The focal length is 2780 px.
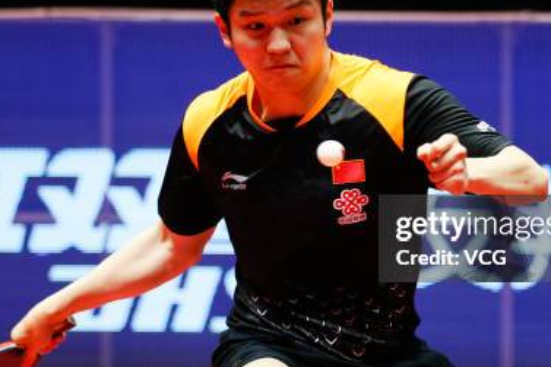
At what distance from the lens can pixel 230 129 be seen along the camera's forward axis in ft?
18.9

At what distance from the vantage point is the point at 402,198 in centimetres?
559

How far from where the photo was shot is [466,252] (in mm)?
10820

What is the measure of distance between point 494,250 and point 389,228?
15.5 ft

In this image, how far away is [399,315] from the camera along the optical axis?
565 cm

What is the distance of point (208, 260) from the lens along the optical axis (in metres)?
11.2

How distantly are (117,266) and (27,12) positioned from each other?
17.5 feet

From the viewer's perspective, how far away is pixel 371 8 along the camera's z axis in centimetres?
1281

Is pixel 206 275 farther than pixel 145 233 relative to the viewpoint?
Yes

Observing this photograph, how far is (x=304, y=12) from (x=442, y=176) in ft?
2.61

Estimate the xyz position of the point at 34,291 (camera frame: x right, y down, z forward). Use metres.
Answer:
(-0.98, 0.44, 11.28)

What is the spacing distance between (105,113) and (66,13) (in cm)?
44

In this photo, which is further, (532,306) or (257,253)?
(532,306)

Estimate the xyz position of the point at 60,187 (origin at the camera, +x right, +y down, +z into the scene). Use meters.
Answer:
(-0.87, 0.02, 11.20)

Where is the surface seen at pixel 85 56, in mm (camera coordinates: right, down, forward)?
(-775, -518, 11328)

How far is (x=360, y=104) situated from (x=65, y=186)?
5.73 m

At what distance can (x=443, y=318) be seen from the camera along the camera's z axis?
11.3m

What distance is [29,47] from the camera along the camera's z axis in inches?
447

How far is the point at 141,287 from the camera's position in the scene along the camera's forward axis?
20.0 feet

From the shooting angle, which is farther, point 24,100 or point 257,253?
point 24,100

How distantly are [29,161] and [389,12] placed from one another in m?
1.75
